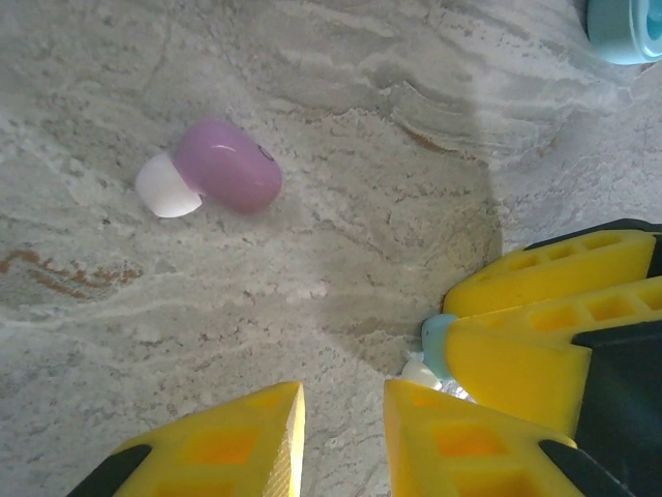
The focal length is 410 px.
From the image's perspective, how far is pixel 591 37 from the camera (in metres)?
0.145

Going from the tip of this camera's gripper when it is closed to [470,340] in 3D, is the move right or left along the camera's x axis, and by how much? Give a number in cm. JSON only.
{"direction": "right", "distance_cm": 3.4}

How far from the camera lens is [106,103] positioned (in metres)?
0.076

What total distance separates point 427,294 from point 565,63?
9.8 cm

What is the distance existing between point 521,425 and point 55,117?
9.7 cm

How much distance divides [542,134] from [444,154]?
0.162ft

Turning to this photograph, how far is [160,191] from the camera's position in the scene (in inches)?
2.95

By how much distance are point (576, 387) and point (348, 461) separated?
0.243 feet

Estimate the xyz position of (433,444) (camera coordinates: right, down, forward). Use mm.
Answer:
(15, 30, 62)

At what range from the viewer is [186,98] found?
0.271ft

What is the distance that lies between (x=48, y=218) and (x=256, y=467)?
0.058 metres

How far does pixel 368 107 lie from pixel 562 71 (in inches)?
3.41

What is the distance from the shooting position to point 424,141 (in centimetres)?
11.8

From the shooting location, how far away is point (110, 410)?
8.7cm

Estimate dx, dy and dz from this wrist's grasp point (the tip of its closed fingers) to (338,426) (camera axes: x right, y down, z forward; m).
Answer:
(-0.001, 0.019, 0.030)

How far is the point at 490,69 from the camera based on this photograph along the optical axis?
0.126 m

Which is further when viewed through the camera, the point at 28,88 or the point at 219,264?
the point at 219,264

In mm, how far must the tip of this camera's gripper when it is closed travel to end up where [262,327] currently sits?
27

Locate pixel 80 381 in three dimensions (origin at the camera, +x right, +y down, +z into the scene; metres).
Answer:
(-0.053, 0.027, 0.083)

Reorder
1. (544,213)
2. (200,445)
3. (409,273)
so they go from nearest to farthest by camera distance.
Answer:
(200,445)
(409,273)
(544,213)

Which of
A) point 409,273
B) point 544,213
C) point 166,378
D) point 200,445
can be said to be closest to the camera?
point 200,445

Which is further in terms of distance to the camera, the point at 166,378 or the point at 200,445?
the point at 166,378

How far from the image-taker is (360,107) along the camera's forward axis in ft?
0.342

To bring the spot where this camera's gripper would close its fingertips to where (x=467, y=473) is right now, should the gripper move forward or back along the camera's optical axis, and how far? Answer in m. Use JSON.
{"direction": "back", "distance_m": 0.037}

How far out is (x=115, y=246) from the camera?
3.20 inches

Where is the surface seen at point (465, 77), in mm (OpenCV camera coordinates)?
(39, -51, 121)

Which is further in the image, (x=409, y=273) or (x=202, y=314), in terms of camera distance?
(x=409, y=273)
